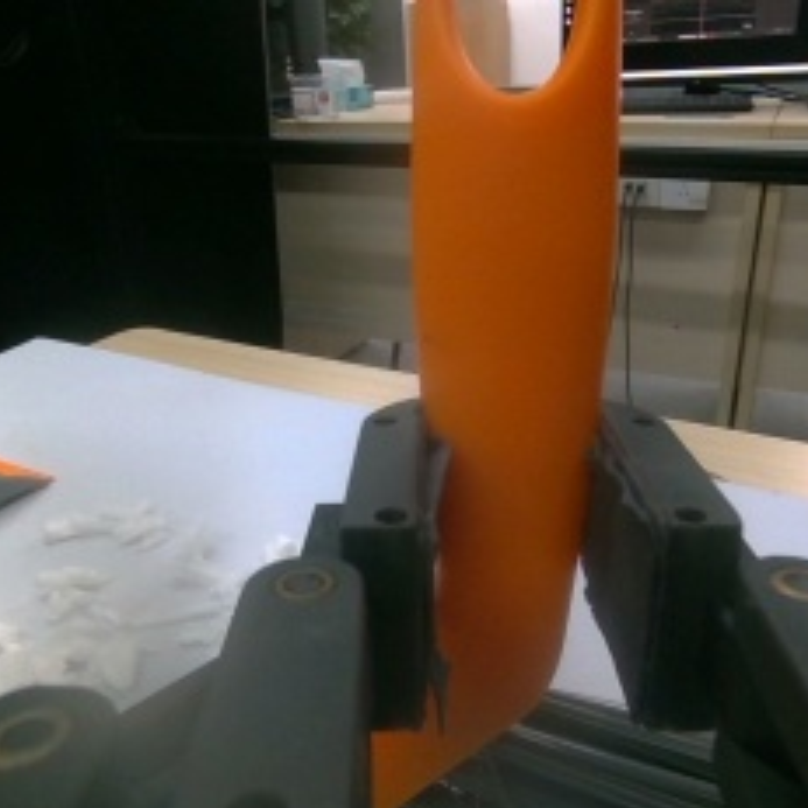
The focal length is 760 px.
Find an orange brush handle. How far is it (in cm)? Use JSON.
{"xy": [515, 152], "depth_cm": 7.3}
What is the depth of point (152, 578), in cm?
35.1
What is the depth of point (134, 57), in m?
1.399
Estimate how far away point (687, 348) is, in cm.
149.3
